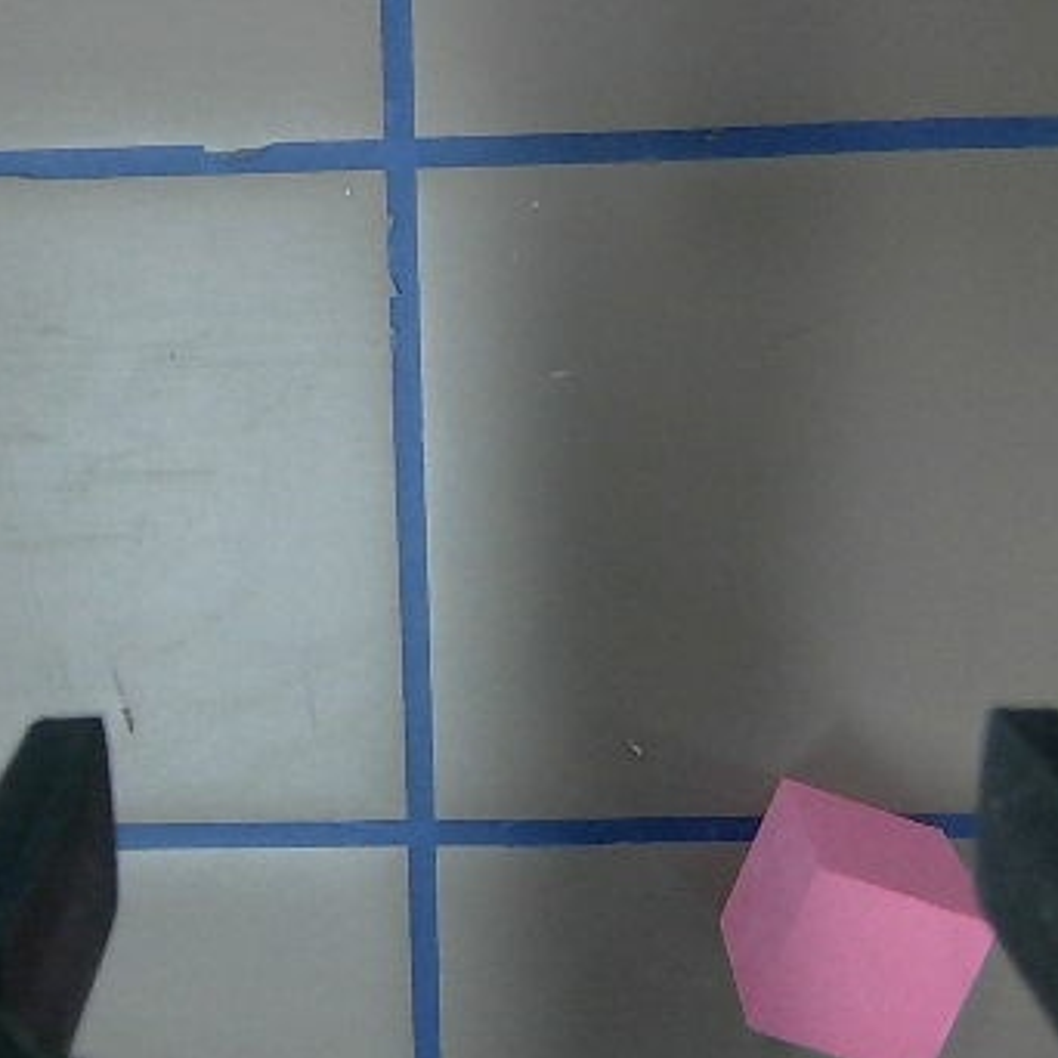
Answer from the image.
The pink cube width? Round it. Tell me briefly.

8 centimetres or so.

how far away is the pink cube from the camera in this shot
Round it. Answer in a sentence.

The camera is 44 centimetres from the pink cube.

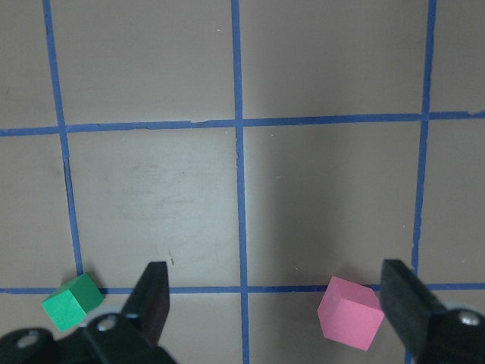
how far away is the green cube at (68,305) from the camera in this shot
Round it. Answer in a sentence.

The camera is 47 centimetres from the green cube at (68,305).

